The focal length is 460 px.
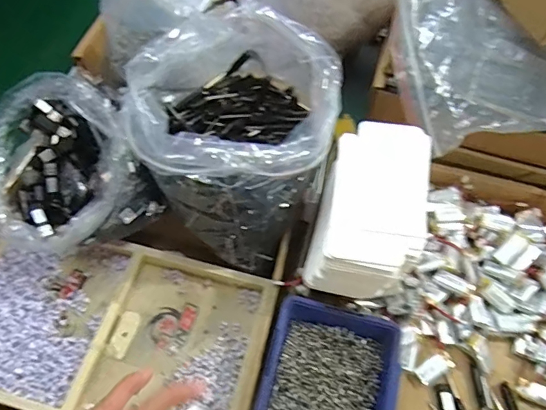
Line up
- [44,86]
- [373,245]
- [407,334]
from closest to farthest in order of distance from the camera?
[373,245]
[407,334]
[44,86]

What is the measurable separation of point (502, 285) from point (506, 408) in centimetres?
13.1

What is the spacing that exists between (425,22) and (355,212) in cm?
24.8

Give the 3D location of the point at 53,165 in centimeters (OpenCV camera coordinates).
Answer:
(-27.1, -4.8, 56.9)

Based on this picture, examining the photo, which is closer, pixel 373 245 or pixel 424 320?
pixel 373 245

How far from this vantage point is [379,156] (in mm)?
494

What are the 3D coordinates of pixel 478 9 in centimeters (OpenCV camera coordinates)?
(23.1, -22.0, 52.5)

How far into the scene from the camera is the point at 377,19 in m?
0.614

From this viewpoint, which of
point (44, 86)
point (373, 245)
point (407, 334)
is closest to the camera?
point (373, 245)

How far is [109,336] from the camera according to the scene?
0.497m

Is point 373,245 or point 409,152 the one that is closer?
point 373,245

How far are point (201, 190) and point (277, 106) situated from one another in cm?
16.2

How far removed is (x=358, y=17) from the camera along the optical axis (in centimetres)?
62.1

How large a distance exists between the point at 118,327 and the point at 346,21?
486mm

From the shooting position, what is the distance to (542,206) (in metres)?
0.562

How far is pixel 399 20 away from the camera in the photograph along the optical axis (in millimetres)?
554

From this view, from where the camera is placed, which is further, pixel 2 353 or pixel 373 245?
pixel 2 353

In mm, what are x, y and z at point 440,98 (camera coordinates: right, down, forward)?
(184, -117, 508)

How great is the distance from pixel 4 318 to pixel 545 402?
579mm

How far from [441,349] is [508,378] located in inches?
2.86

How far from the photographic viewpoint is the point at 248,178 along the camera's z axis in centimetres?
44.6

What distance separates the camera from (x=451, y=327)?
515mm

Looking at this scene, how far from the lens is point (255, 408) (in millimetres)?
425
